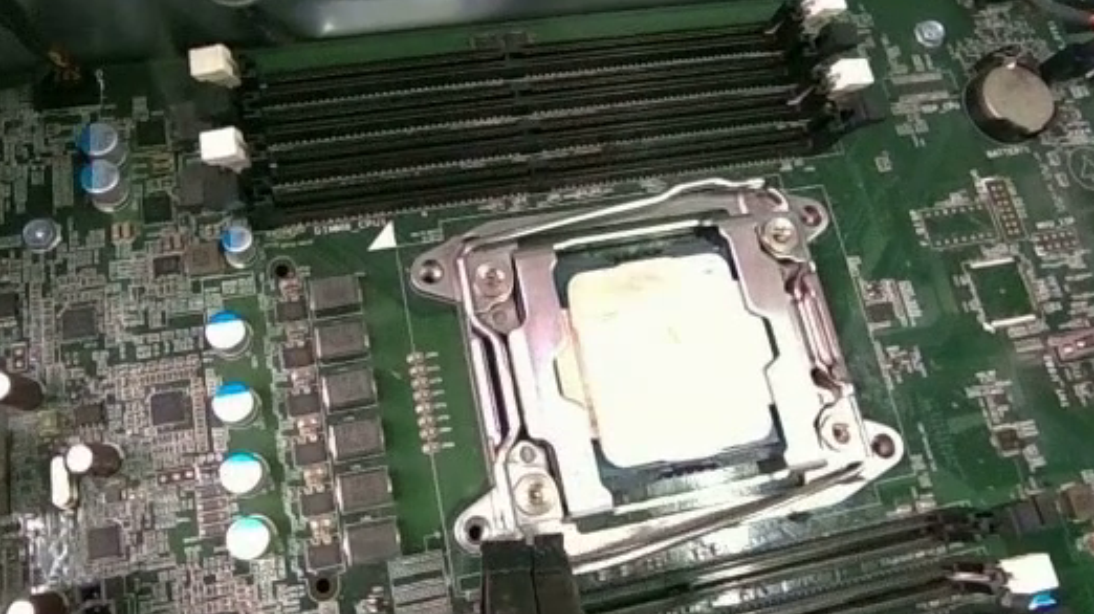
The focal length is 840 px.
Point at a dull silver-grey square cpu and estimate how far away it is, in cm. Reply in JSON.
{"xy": [675, 359], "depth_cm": 18.0}
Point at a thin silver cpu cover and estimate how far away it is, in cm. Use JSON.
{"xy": [499, 346], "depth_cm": 17.9}
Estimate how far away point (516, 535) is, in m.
0.170
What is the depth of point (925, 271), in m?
0.203
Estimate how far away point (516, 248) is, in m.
0.189
